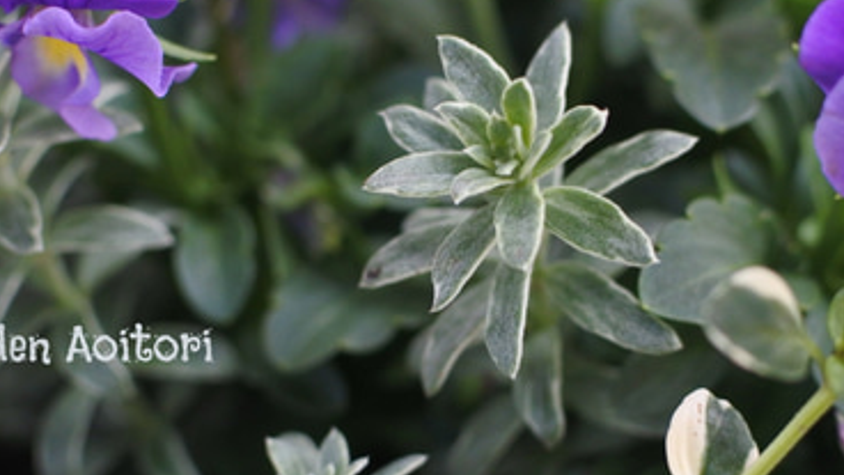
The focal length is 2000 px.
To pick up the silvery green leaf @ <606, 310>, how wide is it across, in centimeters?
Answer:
0.7 cm
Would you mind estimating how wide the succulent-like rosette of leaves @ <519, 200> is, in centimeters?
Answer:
4.7 cm
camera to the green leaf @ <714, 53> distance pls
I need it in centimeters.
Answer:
32.6 cm
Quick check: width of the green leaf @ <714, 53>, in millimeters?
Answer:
20 mm
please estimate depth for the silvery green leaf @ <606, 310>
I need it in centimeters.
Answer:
27.5 cm
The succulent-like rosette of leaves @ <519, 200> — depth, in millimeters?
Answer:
259 mm
